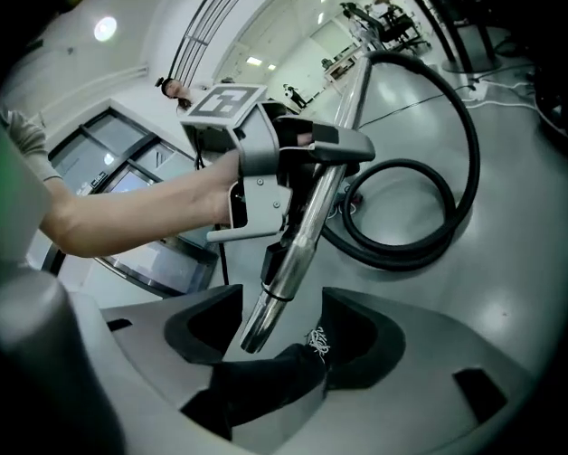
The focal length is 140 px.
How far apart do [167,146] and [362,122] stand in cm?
375.7

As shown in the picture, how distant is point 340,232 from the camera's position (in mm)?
680

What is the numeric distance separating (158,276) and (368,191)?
9.083 feet

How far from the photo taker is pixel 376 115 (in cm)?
81.2

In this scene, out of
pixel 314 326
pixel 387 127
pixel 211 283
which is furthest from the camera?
pixel 211 283

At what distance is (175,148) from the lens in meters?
2.338

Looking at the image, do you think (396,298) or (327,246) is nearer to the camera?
(396,298)

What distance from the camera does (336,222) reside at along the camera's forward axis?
2.410 ft

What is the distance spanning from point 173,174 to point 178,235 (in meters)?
1.341

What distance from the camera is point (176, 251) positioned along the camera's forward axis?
6.366ft

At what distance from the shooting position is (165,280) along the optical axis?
5.507ft

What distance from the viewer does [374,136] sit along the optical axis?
0.753 m

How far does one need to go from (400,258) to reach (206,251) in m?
2.651

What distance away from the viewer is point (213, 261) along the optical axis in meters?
2.313

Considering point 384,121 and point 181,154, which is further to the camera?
point 181,154

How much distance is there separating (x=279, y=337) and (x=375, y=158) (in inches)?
45.39

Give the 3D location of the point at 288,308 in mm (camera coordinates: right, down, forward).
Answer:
(24, 449, 696)

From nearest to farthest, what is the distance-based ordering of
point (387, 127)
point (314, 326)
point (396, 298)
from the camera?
1. point (396, 298)
2. point (314, 326)
3. point (387, 127)

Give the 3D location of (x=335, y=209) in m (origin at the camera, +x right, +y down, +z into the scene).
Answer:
(0.290, -0.102, 0.749)

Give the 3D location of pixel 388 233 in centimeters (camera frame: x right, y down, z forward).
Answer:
(42.2, 2.9, 48.1)

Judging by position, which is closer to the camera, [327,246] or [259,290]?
[327,246]

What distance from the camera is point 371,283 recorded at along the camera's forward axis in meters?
0.451

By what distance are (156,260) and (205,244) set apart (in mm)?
888
